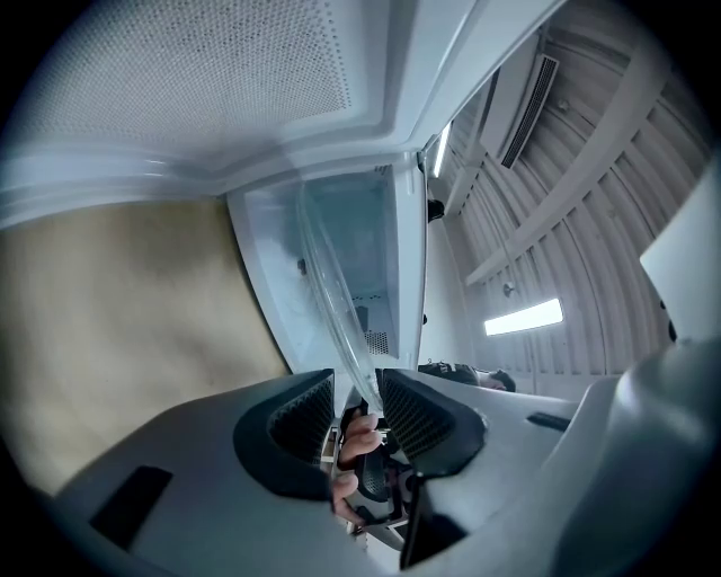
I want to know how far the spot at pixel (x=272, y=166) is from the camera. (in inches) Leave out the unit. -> 5.1
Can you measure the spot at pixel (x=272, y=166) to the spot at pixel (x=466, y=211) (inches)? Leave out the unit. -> 168.3
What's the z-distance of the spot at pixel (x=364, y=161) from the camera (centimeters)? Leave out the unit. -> 15.0
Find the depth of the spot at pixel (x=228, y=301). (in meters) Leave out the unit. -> 0.198
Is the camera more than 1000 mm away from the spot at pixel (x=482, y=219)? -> yes
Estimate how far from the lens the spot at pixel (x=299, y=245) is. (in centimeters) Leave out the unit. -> 33.7
